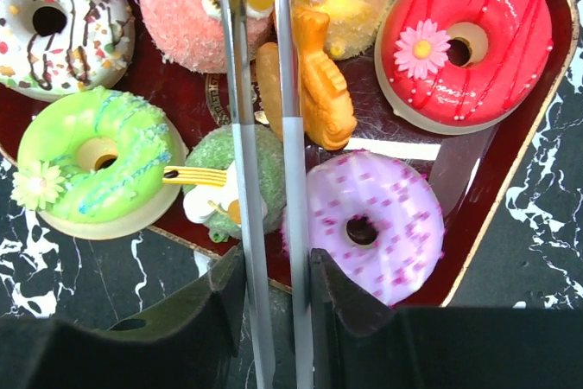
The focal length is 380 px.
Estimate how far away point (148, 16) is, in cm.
15.2
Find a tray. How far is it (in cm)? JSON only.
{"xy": [467, 163], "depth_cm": 17.6}
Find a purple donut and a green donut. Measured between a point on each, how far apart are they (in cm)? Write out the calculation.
Purple donut: at (376, 222), depth ≈ 15.6 cm
Green donut: at (98, 125), depth ≈ 15.7 cm
Difference across the image ≈ 12.4 cm
Depth difference = 15.7 - 15.6 = 0.1 cm
Distance = sqrt(difference across the image^2 + depth difference^2) = sqrt(12.4^2 + 0.1^2) = 12.4 cm
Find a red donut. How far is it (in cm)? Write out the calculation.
Location: (455, 94)
Edges: (376, 67), (542, 67)
Size in pixels = 542 - 376 = 166 px
Actual size ≈ 6.3 cm
Distance from the camera = focal length * actual size / size in pixels = 380 * 6.3 / 166 = 14.4 cm
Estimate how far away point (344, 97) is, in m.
0.147
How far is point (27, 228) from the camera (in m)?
0.208
